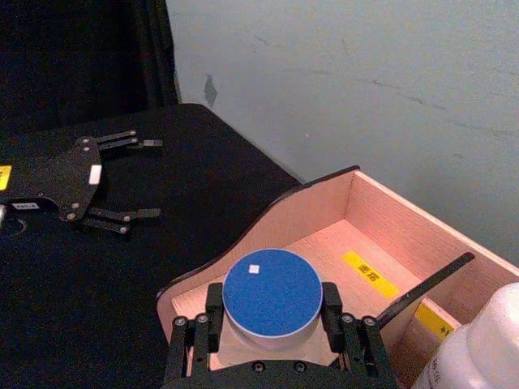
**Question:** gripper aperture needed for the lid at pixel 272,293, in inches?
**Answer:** 1.8 in

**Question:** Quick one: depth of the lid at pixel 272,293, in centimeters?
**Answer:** 14.8 cm

